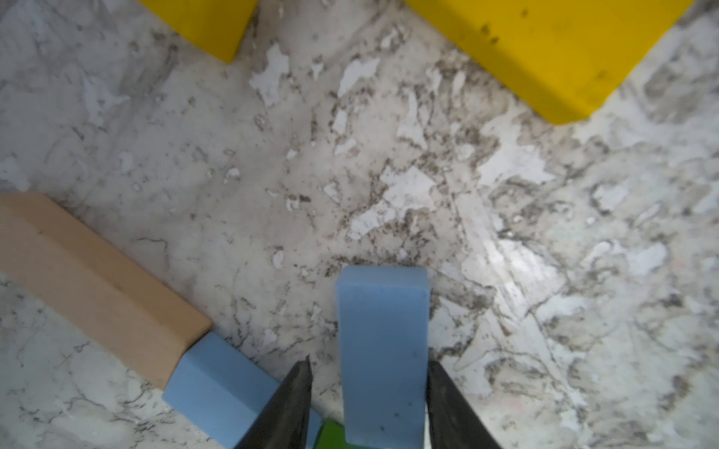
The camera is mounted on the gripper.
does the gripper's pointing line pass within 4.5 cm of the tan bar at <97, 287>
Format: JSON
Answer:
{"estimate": false}
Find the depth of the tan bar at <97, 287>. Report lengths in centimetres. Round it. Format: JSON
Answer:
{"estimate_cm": 10}
